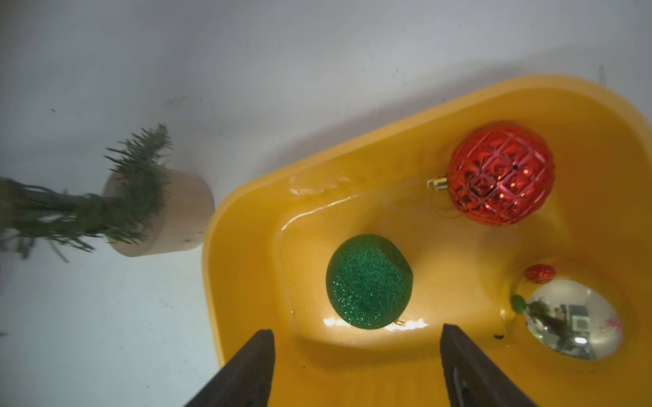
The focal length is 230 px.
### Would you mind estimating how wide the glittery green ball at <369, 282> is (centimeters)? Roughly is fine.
6 cm

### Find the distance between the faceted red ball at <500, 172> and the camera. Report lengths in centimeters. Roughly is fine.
13 cm

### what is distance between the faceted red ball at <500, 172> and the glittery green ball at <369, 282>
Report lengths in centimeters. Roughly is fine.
9 cm

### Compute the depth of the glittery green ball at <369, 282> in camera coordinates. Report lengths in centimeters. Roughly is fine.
14 cm

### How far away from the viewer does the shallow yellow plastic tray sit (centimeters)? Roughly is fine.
17 cm

